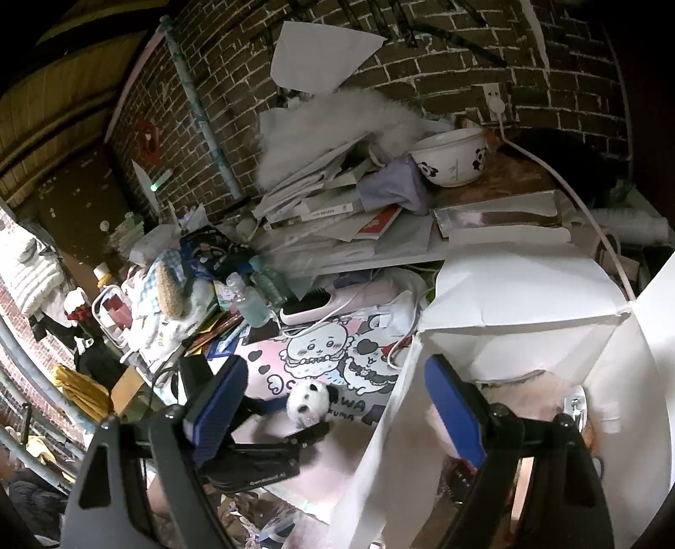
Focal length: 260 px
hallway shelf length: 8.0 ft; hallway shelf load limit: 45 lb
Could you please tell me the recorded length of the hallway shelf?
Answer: The hallway shelf's recorded length is 8.0 ft.
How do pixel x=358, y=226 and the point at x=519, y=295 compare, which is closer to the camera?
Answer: The point at x=519, y=295 is the nearer one.
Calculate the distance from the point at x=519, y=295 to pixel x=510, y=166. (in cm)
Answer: About 24.9 cm apart.
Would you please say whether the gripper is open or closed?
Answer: It is open.
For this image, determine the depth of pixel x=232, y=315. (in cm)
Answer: Somewhere near 50.1 cm.
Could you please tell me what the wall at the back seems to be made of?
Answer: The wall seems to be made of bricks, or a covering that looks like them.
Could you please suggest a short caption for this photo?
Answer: Gripper over a cluttered desk
